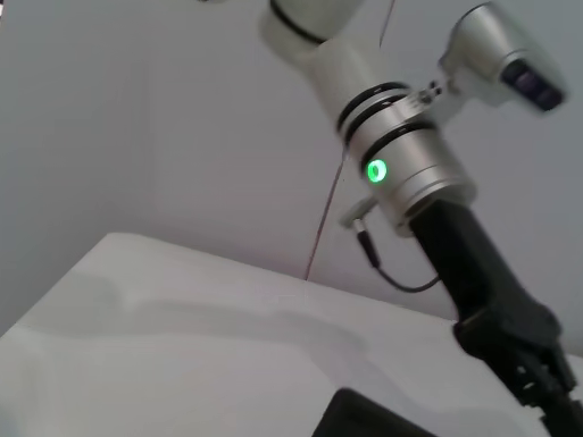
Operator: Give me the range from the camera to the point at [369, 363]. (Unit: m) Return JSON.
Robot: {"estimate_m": 0.620}
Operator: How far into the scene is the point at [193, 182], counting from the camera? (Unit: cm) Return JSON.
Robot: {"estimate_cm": 73.9}
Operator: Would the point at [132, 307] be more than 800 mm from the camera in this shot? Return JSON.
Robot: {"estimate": false}
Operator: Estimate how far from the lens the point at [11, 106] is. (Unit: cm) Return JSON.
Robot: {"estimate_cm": 71.9}
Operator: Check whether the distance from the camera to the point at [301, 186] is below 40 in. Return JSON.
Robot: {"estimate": true}
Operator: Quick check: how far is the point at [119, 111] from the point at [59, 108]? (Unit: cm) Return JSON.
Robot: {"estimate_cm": 6.1}
